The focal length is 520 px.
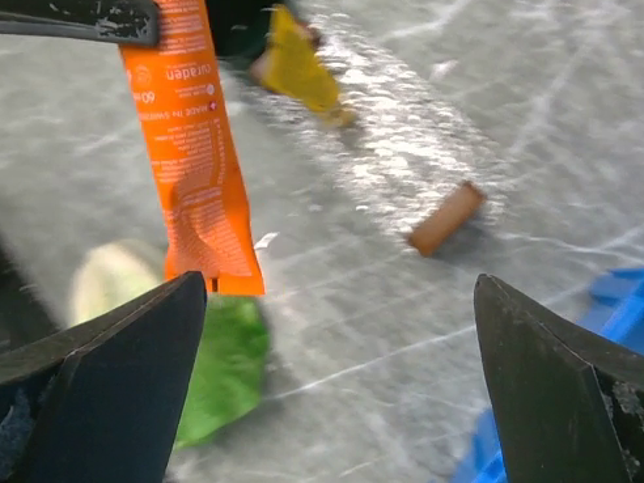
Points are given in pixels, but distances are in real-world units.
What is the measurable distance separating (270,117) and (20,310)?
307mm

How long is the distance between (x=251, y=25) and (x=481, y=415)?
1.272 ft

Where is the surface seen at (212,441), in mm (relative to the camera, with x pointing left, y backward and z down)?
(95, -462, 175)

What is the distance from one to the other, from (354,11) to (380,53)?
4.8 centimetres

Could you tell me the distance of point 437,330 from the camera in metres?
0.419

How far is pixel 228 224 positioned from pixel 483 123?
29.2cm

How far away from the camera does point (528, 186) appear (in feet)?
1.336

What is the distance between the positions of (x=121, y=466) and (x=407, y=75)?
40.0 cm

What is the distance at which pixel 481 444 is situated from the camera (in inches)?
13.56

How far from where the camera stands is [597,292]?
0.366m

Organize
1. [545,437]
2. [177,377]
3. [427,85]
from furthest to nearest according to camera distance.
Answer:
[427,85], [177,377], [545,437]

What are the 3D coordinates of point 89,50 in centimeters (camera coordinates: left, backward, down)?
(23.2, -51.9, -19.1)

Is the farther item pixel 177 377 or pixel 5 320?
pixel 5 320

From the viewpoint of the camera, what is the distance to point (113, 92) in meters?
0.509

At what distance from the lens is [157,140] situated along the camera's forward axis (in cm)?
17.8

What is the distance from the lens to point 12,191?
0.532 m

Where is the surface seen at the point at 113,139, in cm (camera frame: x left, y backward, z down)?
(20.1, -50.6, -9.9)

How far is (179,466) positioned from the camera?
18.42 inches

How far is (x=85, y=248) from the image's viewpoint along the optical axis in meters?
0.506

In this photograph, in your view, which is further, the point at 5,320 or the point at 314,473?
the point at 5,320

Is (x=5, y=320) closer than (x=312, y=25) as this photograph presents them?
No

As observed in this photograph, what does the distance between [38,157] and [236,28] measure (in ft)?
0.790

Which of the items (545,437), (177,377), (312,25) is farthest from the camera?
(312,25)
